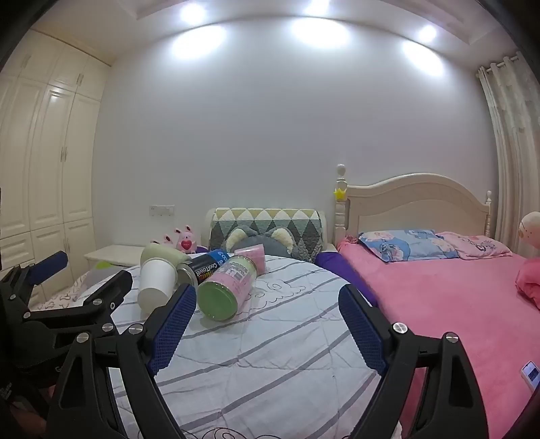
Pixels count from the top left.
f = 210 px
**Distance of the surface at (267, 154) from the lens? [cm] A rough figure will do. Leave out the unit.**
131

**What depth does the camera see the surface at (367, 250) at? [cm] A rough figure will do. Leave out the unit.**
112

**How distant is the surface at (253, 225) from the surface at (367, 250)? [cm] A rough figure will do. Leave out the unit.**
69

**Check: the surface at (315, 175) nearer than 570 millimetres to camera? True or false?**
false

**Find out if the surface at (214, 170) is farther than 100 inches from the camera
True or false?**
false

